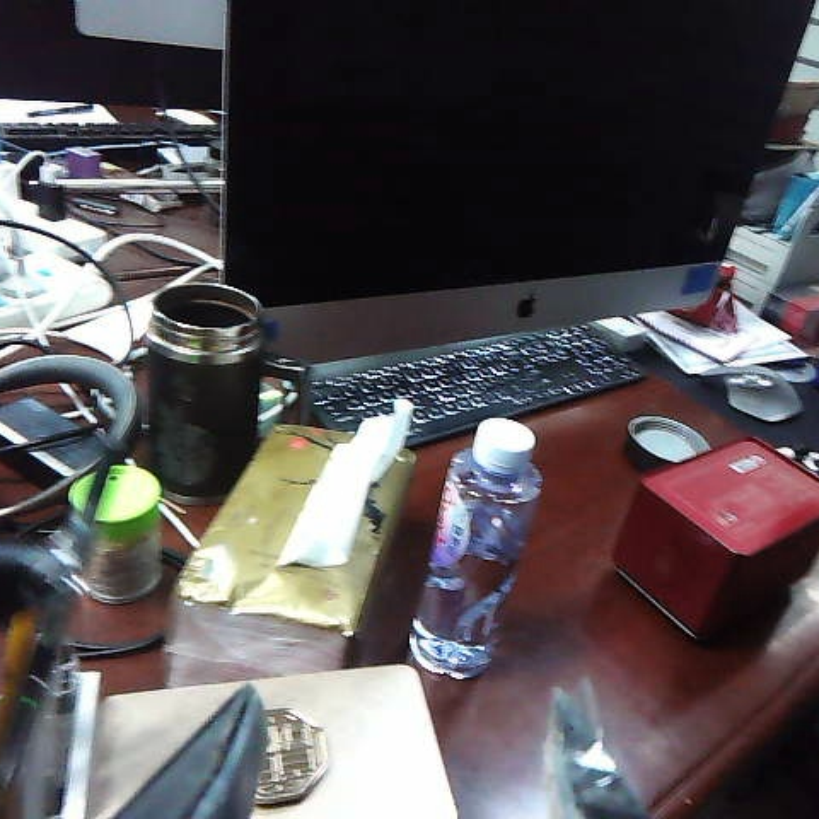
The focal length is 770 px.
1. how far ahead of the gripper tips is the tissue pack near (249, 615) along its axis
0.238 meters
2. lateral delta fingertips to the tissue pack near (249, 615)
left 0.118 meters
